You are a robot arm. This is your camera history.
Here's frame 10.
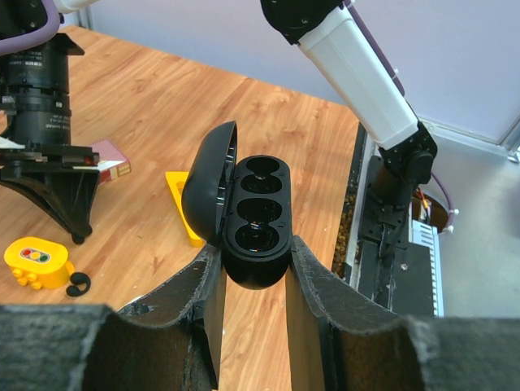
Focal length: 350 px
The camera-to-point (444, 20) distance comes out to 64.0 cm.
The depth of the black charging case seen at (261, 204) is 13.1 cm.
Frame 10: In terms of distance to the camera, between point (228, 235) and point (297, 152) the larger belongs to point (297, 152).
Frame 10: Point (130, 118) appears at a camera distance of 60.7 cm.
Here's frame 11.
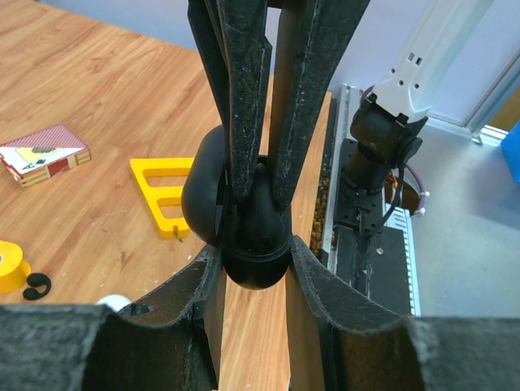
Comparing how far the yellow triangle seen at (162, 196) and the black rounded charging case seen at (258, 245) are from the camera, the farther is the yellow triangle.
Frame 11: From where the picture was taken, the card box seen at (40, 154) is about 43.5 cm away.
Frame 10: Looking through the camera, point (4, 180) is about 33.7 cm away.
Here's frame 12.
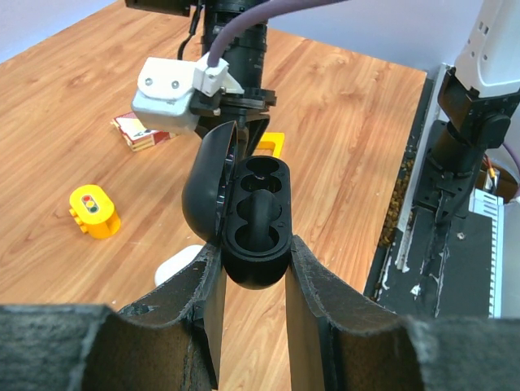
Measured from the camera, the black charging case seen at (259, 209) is 12.0 cm away.
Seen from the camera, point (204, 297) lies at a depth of 8.3 cm.
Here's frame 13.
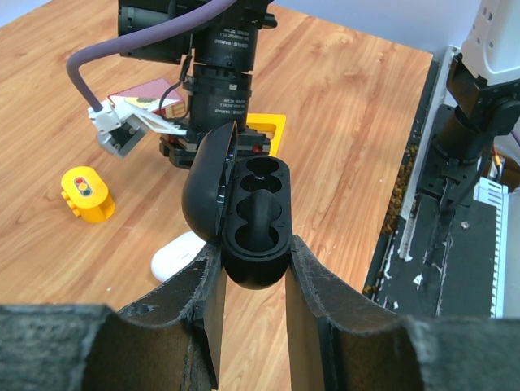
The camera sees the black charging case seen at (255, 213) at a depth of 12.0 cm.
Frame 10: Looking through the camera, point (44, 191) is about 35.3 cm away.
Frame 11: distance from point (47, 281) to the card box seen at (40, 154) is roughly 17.4 cm
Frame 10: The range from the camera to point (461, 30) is 64.1 cm.
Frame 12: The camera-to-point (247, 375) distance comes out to 32.9 cm.
